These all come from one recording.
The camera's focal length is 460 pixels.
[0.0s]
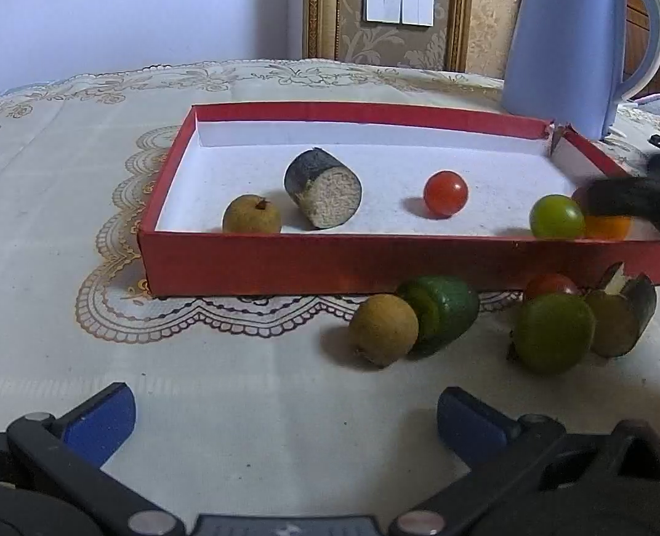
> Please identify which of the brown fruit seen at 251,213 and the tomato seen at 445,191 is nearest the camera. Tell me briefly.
the brown fruit
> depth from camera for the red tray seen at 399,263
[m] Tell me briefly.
Somewhere near 0.188 m.
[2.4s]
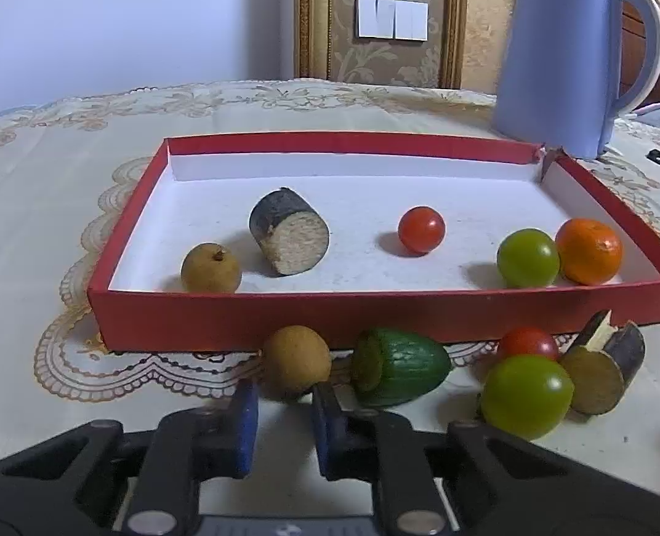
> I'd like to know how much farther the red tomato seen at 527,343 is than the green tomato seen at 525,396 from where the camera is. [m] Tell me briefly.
The red tomato seen at 527,343 is 0.029 m farther back.
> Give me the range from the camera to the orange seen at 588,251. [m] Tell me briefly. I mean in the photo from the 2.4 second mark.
Approximately 0.229 m.
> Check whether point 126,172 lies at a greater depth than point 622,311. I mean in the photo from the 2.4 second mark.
yep
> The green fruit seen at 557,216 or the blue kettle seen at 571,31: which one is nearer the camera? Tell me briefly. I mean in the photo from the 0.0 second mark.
Looks like the green fruit.
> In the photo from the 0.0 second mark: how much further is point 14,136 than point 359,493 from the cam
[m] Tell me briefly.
Something like 0.242 m.
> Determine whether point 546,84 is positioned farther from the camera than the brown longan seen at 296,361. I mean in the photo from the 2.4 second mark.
yep
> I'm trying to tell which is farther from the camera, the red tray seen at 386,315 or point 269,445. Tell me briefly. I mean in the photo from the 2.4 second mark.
The farther one is the red tray seen at 386,315.
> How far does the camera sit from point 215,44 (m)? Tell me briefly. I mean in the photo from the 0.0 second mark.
It's 0.845 m away.
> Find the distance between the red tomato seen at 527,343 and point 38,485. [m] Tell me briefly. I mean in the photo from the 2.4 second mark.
It comes to 0.170 m.
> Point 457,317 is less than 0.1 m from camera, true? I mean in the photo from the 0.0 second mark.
nope
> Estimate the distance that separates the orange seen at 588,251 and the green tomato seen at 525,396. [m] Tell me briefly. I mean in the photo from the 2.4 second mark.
roughly 0.128 m
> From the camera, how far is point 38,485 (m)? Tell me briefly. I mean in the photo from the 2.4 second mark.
That's 0.059 m.
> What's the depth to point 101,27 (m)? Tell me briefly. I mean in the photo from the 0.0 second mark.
It's roughly 0.729 m from the lens.
